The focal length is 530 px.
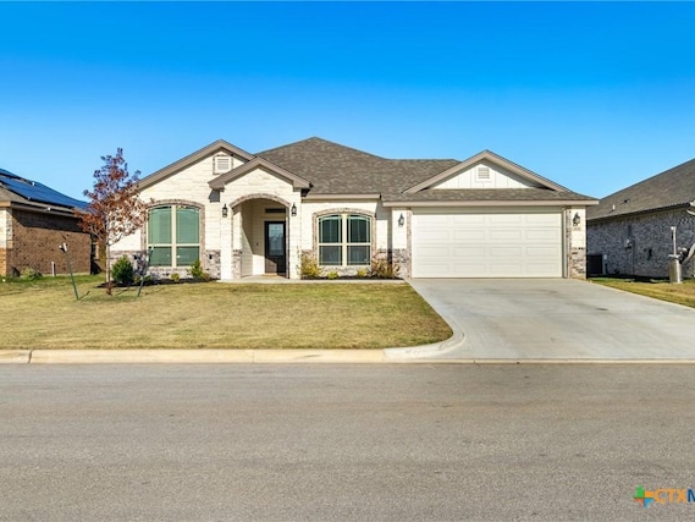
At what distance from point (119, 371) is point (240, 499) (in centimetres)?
478

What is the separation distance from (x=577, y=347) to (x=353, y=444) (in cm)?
600

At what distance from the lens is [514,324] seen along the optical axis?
37.0ft

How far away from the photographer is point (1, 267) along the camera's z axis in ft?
75.3

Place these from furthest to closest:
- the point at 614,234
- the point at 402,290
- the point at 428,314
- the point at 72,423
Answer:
the point at 614,234
the point at 402,290
the point at 428,314
the point at 72,423

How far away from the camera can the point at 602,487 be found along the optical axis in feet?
12.7

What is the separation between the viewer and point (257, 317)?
39.9 ft

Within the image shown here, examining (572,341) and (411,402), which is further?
(572,341)

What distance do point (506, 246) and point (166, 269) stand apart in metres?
13.9

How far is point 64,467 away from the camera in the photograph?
4234mm

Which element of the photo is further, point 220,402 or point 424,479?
point 220,402

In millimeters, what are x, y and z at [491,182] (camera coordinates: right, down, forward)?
(5958, -3234, 21927)

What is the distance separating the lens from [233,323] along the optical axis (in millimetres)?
11289

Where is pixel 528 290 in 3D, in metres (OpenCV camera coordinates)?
(5.84, 0.95, 17.15)

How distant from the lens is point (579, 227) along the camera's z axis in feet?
68.6

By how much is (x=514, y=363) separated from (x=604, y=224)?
24676 millimetres

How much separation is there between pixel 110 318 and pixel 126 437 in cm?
792

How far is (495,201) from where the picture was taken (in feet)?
67.9

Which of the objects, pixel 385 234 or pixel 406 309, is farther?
pixel 385 234

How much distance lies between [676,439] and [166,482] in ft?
14.6

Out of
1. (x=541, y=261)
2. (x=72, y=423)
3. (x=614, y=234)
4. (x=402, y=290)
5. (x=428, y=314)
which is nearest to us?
(x=72, y=423)

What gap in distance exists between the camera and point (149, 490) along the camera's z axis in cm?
382

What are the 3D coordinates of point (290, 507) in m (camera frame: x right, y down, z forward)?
(-0.39, 1.66, 3.57)
